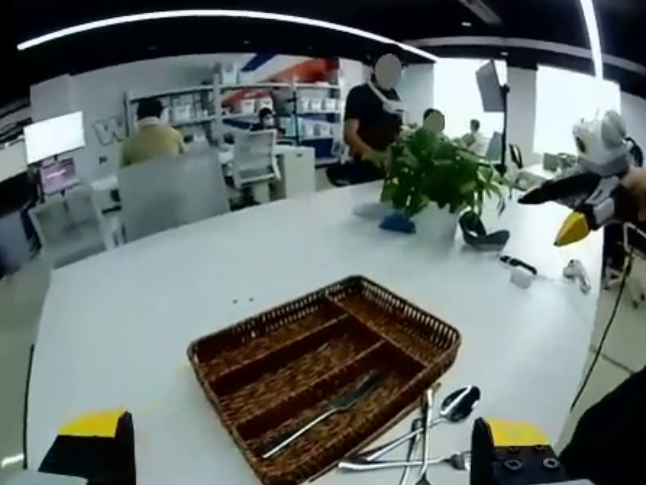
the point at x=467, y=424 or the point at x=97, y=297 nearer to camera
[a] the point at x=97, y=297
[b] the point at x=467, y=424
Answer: b
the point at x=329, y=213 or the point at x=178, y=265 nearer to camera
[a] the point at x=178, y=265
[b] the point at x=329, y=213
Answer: a
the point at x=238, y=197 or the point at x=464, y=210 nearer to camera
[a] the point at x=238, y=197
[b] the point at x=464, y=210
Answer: b
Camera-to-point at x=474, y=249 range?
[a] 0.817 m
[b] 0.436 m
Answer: a
